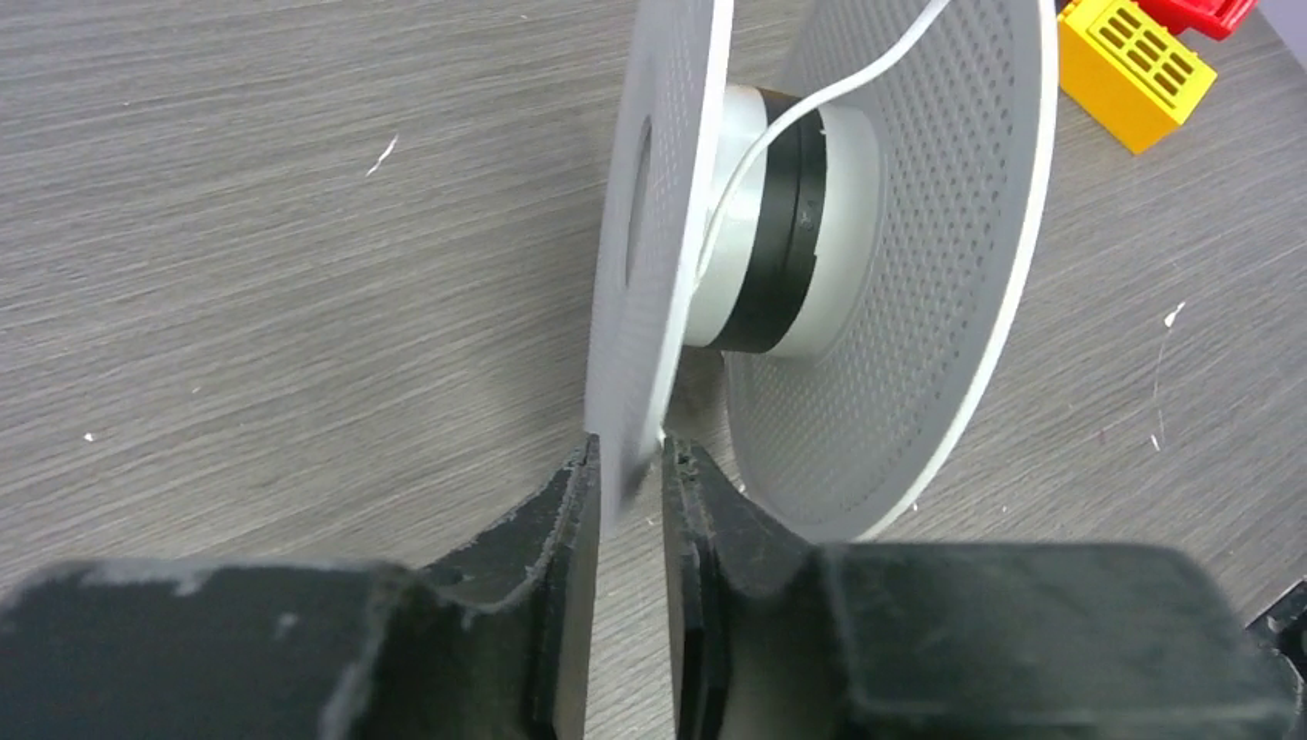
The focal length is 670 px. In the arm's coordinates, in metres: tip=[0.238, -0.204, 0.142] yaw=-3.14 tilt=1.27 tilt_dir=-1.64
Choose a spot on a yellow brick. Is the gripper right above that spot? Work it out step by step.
Yellow brick: at (1136, 77)
Where the gripper would land: (639, 453)
Error right in the picture ≈ 0.331 m
Error up in the picture ≈ 0.281 m
Picture right, in the arm's axes = (cos(yaw), sin(yaw)) = (cos(-3.14), sin(-3.14)) = (-1.000, -0.002)
Picture up, in the arm's axes = (-sin(yaw), cos(yaw)) = (0.002, -1.000)
Move = error right × picture right + error up × picture up = 0.331 × (-1.000, -0.002) + 0.281 × (0.002, -1.000) = (-0.330, -0.282) m
Target = tip + move = (0.238, -0.204) + (-0.330, -0.282) = (-0.092, -0.486) m
Distance to move = √((-0.330)² + (-0.282)²) = 0.434 m
Lined up (within 0.02 m)? 0.434 ≥ 0.02, so no
